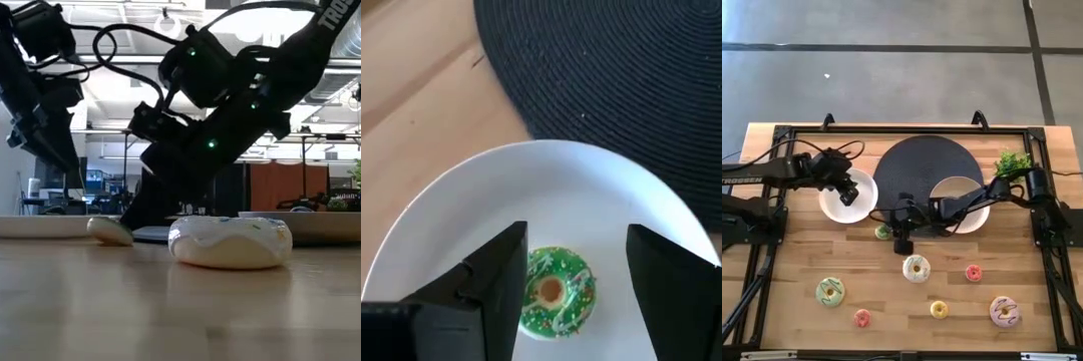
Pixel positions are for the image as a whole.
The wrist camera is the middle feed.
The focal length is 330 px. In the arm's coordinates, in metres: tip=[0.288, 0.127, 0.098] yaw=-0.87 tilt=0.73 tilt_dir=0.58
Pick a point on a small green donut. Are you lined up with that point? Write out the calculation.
Small green donut: at (555, 291)
Going straight down, the gripper lands at: (560, 267)
Offset right in the picture ≈ -0.003 m
Offset up in the picture ≈ -0.012 m
Picture right, in the arm's axes = (cos(yaw), sin(yaw)) = (cos(-0.87), sin(-0.87)) = (0.645, -0.764)
Picture up, in the arm's axes = (-sin(yaw), cos(yaw)) = (0.764, 0.645)
Move = offset right · picture right + offset up · picture up = -0.003 · (0.645, -0.764) + (-0.012) · (0.764, 0.645) = (-0.011, -0.005) m
Target = tip + move = (0.288, 0.127) + (-0.011, -0.005) = (0.277, 0.122) m
Distance to move = √((-0.011)² + (-0.005)²) = 0.012 m
Lined up (within 0.02 m)? 0.012 < 0.02, so yes
